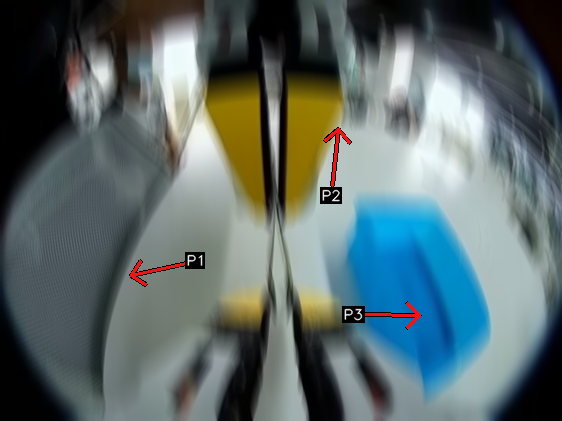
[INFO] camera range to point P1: 14 cm
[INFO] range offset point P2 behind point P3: 39 cm
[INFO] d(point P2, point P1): 60 cm
